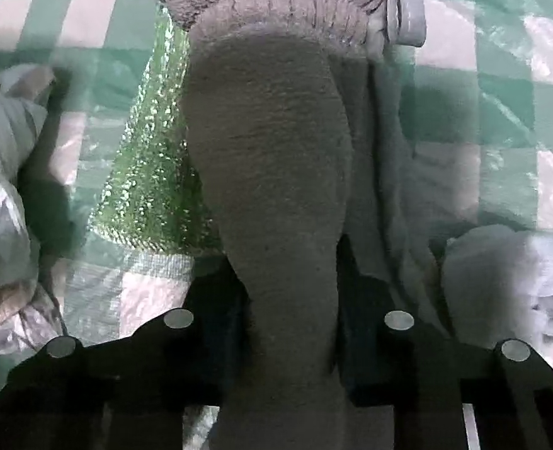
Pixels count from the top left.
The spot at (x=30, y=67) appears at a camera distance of 14 centimetres.
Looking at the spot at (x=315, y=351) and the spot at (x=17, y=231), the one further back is the spot at (x=17, y=231).
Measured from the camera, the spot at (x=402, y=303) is 14 centimetres away.
